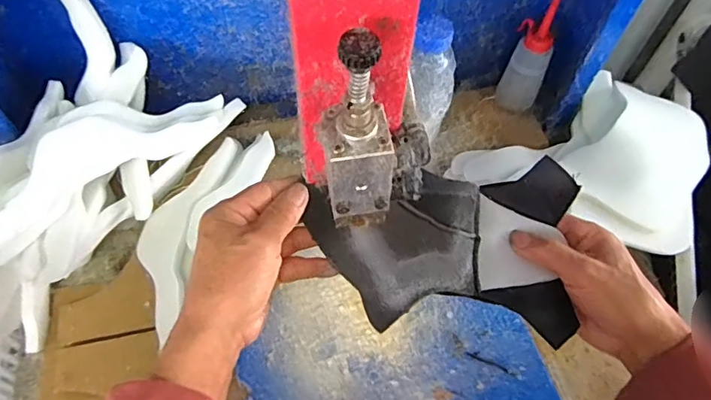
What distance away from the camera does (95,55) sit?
549mm

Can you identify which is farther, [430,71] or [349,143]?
[430,71]

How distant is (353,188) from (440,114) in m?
0.327

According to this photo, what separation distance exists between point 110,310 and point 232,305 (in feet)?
0.948

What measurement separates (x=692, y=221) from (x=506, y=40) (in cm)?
31.1

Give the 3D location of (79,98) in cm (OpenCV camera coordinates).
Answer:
(-30.4, -11.2, 56.5)

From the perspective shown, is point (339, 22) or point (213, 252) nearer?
point (339, 22)

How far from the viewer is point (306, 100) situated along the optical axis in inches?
10.86

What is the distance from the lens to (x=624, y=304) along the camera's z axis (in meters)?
0.360

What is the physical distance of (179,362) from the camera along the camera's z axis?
0.301m

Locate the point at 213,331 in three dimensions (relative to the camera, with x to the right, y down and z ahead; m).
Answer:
(-0.086, 0.080, 0.311)

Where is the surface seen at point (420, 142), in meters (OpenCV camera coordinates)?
(0.039, -0.034, 0.304)

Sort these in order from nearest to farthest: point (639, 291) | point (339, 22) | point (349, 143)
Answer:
point (339, 22) < point (349, 143) < point (639, 291)

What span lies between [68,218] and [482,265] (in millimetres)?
394

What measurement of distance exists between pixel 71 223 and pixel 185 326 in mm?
260

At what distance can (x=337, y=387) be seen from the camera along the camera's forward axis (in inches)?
19.85

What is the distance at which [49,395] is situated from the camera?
0.500 meters

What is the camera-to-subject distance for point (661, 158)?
599 millimetres

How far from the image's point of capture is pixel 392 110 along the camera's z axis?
292 millimetres

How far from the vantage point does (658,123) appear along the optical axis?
610mm

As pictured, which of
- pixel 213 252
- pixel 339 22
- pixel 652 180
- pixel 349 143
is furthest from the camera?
pixel 652 180

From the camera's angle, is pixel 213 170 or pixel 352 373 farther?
pixel 213 170

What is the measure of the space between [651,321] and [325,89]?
10.89 inches
